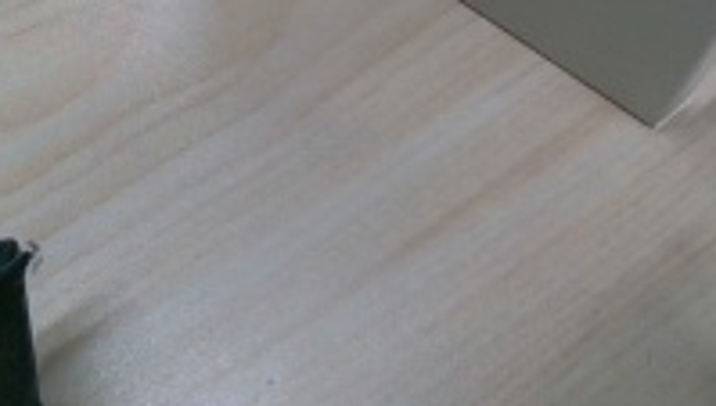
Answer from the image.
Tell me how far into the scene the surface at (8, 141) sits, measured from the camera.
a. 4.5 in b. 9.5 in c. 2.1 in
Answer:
a
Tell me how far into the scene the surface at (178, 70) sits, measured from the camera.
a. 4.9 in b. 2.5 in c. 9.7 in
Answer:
a
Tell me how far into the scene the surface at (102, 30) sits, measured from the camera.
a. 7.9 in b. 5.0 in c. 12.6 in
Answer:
b
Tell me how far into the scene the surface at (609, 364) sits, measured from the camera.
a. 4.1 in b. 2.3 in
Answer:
a
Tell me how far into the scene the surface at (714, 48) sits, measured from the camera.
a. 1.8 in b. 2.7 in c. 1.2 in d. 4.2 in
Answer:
d
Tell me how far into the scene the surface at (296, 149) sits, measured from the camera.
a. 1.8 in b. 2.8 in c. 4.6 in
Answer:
c
